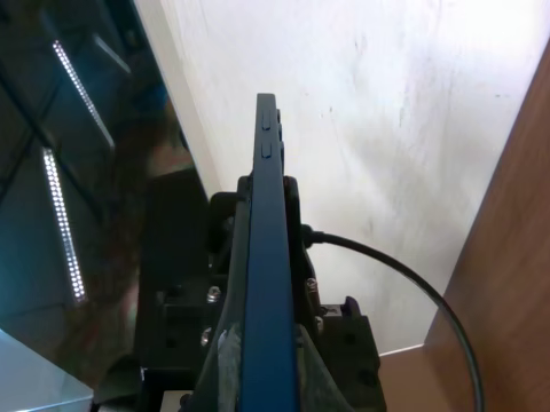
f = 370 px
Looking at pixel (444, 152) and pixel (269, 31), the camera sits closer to pixel (269, 31).
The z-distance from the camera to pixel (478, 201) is 55 cm.
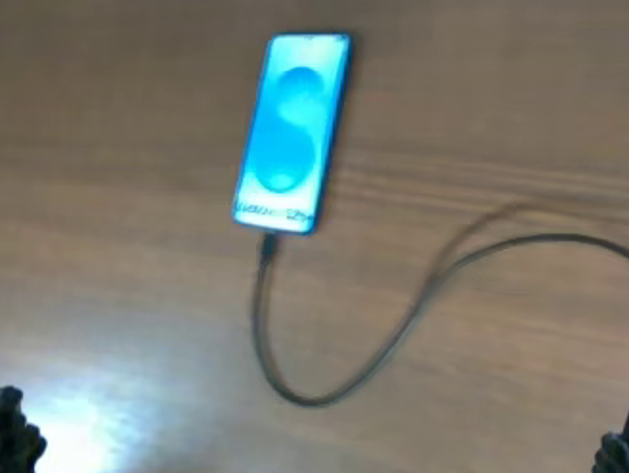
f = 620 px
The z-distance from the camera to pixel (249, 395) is 48 cm.
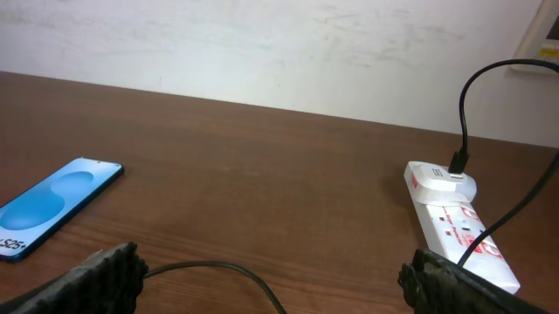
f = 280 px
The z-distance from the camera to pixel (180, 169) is 40 cm.
